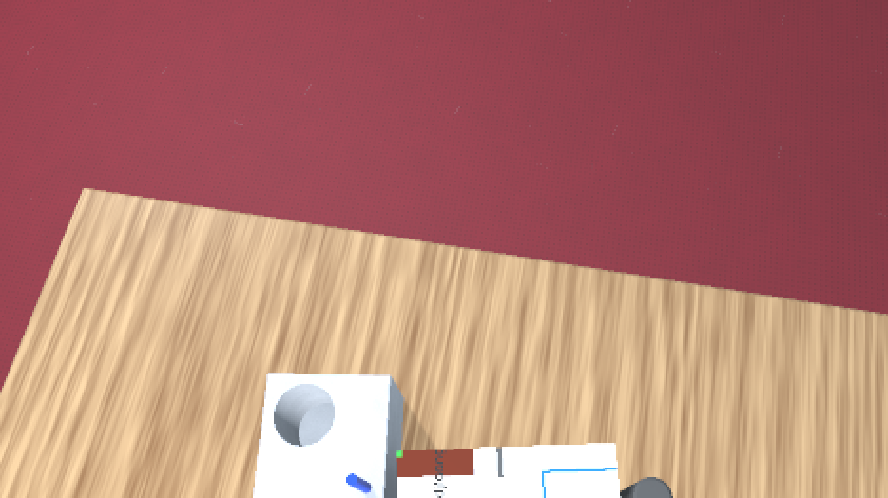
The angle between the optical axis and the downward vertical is 21 degrees.
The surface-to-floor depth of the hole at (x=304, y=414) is 0.059 metres.
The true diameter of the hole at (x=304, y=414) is 0.033 metres.
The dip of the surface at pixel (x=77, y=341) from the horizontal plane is 0 degrees.
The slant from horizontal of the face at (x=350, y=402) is 0 degrees.
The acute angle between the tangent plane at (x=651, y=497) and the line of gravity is 90 degrees.
